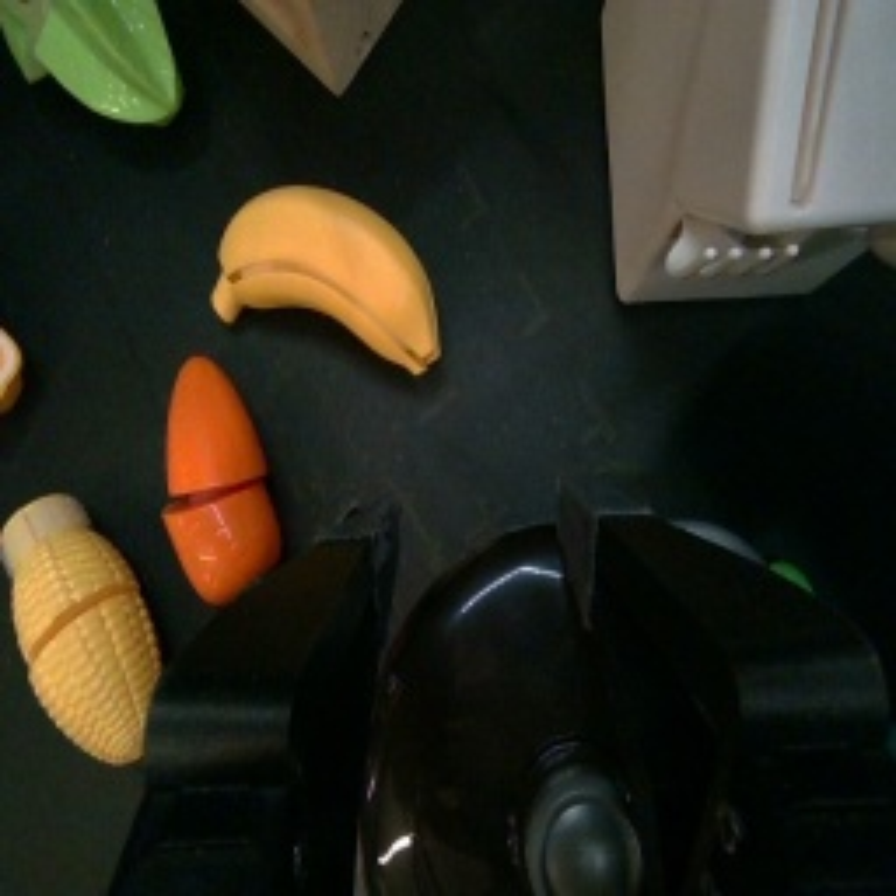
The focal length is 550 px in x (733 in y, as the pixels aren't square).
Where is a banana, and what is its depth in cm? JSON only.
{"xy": [323, 250], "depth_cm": 18.9}
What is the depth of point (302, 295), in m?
0.195
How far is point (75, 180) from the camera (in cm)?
23.1
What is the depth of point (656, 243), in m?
0.165
